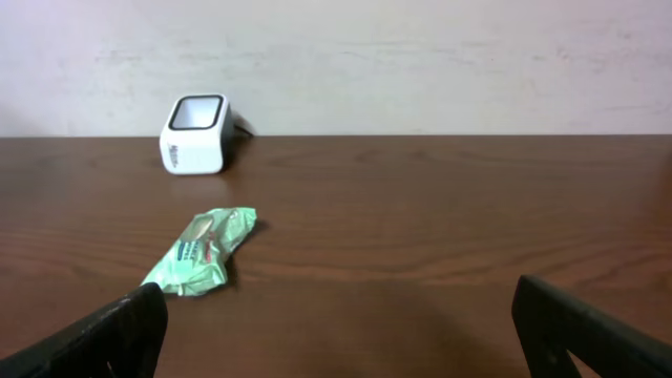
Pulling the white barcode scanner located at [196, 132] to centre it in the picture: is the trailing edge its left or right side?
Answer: left
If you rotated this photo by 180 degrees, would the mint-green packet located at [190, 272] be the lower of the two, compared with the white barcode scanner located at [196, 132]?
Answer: no
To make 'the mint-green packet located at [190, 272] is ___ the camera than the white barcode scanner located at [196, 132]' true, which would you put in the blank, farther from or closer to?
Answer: closer to
